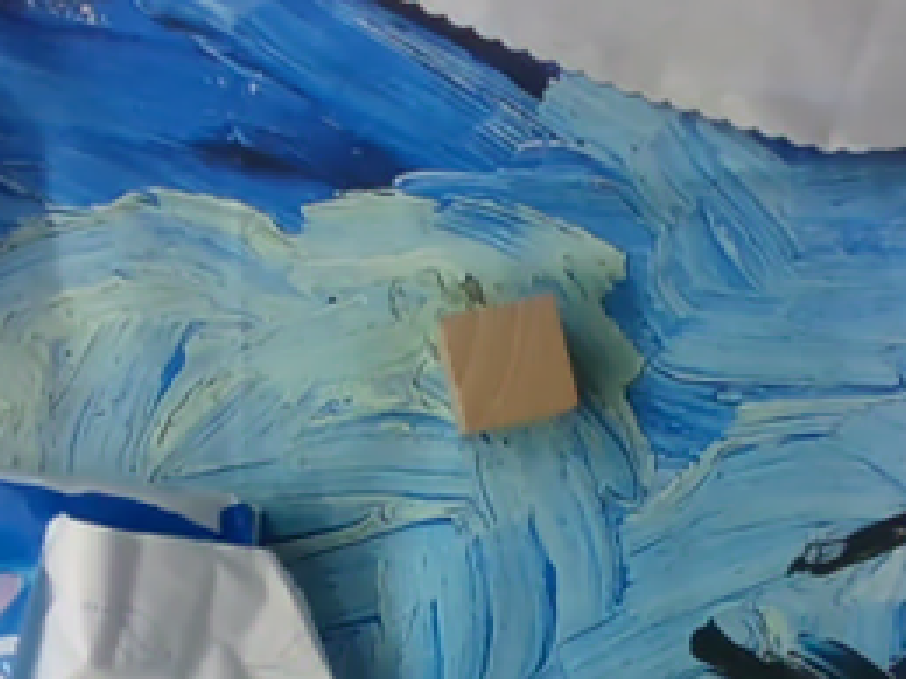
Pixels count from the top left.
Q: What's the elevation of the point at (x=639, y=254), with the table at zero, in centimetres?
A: 0.0
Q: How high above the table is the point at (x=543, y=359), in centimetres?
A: 2.9
